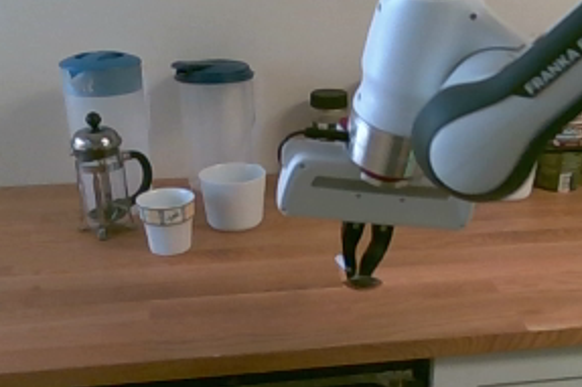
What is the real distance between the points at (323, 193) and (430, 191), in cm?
11.1
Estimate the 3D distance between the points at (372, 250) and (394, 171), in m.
0.131
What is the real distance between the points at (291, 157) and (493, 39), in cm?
22.8
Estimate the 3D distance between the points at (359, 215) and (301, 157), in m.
0.095
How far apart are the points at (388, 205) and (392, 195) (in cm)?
1.3
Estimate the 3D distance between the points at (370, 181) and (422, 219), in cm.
7.6
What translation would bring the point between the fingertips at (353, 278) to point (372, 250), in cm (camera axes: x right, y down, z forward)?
1.9, -3.1, -4.1
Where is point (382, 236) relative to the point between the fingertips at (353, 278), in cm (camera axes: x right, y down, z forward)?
2.9, -4.6, -5.3
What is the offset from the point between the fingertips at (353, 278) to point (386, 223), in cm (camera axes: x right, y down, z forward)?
3.3, -5.9, -6.4
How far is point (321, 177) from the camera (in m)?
0.813
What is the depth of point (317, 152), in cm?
79.6
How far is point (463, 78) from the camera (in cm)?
65.2
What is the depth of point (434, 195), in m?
0.838
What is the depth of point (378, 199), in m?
0.833
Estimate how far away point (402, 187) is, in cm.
82.8
